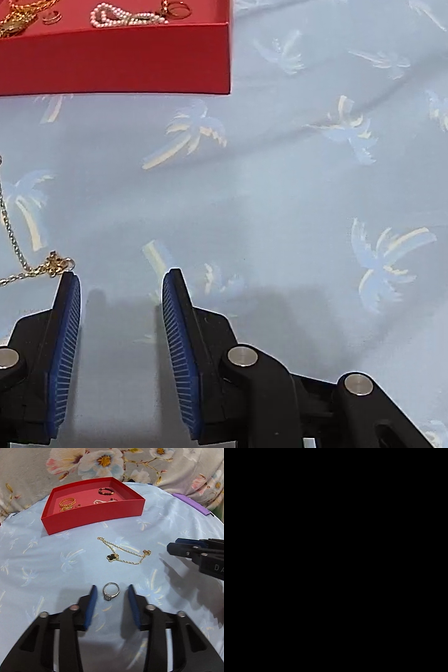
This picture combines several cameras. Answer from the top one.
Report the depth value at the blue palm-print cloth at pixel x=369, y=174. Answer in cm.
18.5
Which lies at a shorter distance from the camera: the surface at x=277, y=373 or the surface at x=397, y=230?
surface at x=277, y=373
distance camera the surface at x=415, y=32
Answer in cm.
27.8
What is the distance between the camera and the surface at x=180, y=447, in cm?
11.2
